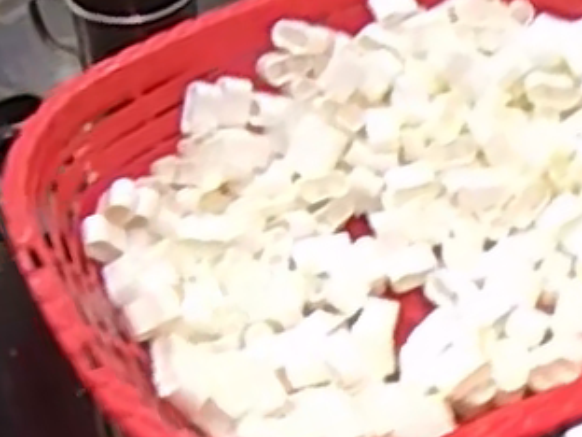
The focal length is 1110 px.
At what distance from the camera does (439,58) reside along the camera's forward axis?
57.4 cm

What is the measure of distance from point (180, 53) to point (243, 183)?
0.072 meters

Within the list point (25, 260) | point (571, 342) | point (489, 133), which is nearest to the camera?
point (25, 260)

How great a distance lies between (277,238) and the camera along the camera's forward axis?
1.767ft

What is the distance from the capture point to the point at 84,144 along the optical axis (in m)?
0.526

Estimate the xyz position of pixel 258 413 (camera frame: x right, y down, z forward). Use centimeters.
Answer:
(-1.4, 8.3, 47.1)

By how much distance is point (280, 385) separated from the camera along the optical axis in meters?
0.480

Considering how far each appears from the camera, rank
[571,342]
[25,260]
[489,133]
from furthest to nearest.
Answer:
[489,133] > [571,342] > [25,260]

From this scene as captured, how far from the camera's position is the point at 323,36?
22.08 inches

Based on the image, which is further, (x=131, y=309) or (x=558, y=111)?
(x=558, y=111)

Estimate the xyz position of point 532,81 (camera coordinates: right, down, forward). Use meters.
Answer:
(0.122, -0.070, 0.572)

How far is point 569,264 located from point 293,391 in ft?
0.488

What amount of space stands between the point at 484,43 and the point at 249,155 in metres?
0.138

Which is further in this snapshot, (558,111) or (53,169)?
(558,111)

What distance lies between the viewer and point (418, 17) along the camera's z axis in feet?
1.918

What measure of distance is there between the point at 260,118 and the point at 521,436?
23.1 centimetres

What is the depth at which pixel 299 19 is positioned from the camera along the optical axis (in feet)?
1.854

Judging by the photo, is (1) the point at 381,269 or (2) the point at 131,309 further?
(1) the point at 381,269

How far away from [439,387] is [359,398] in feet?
0.114

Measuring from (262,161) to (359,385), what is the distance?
133mm

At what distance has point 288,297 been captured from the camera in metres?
0.522

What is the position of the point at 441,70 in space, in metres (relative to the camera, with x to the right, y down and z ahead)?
(0.076, -0.075, 0.569)

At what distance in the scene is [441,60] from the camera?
57.3 cm
